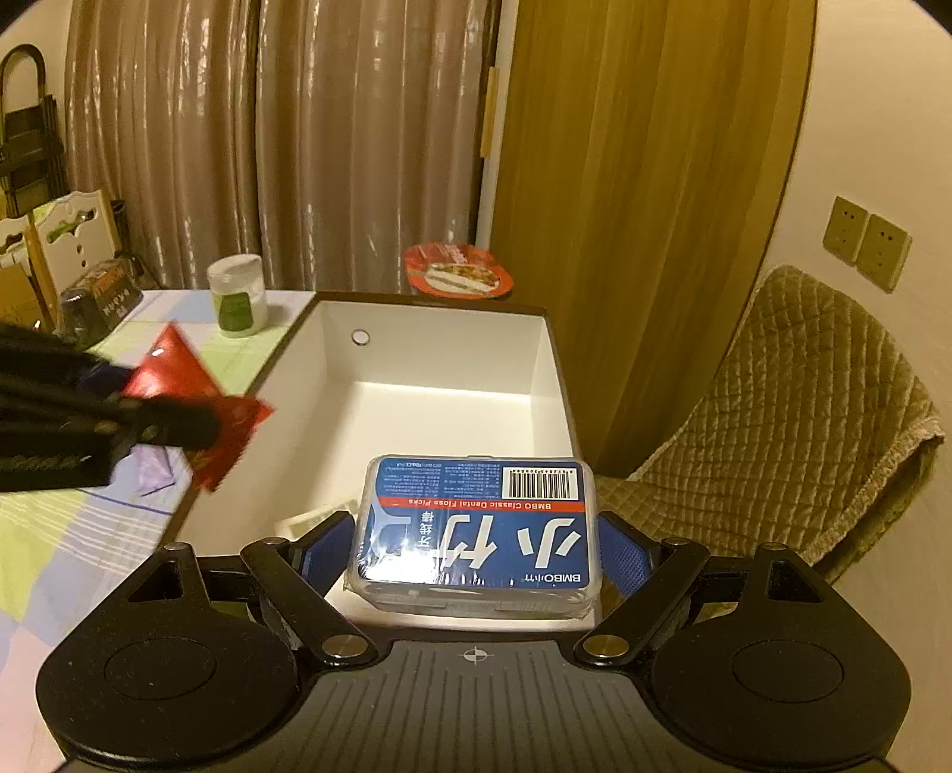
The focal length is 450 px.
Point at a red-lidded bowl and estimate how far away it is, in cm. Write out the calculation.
Pixel: (459, 271)
Edge pixels: (404, 266), (509, 274)
Size in the image = √((509 − 404)² + (274 − 266)²) = 105 px
Physical size ≈ 14.0 cm
Depth = focal length × physical size ÷ size in the image = 450 × 14.0 ÷ 105 = 60.0 cm
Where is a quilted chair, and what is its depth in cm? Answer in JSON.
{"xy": [786, 417], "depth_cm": 52.6}
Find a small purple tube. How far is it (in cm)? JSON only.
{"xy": [152, 470], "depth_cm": 36.4}
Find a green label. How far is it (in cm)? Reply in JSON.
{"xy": [237, 298], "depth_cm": 53.6}
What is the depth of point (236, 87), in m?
1.042
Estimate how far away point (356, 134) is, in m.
1.258
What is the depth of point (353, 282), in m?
1.621
